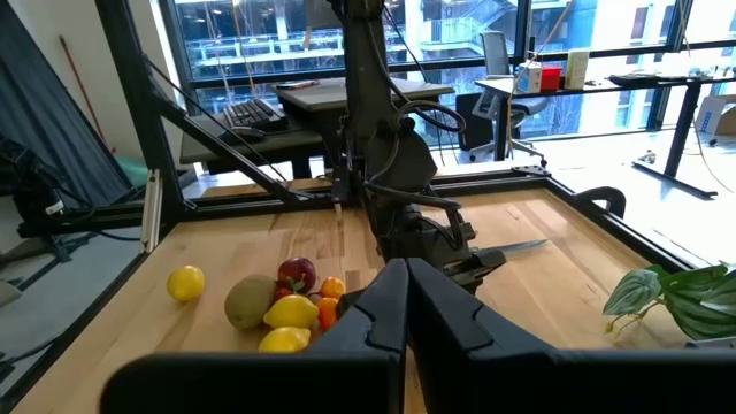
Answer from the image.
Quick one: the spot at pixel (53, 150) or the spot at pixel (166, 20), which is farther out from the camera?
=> Looking at the spot at pixel (166, 20) and the spot at pixel (53, 150), the one further back is the spot at pixel (166, 20).
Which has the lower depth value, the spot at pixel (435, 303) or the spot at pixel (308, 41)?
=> Of the spot at pixel (308, 41) and the spot at pixel (435, 303), the one nearer the lens is the spot at pixel (435, 303).
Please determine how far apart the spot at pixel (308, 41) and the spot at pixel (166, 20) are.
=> The Euclidean distance from the spot at pixel (308, 41) to the spot at pixel (166, 20) measures 4.1 ft.
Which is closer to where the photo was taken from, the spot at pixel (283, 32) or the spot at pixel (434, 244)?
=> From the camera's viewpoint, the closer of the spot at pixel (283, 32) and the spot at pixel (434, 244) is the spot at pixel (434, 244).
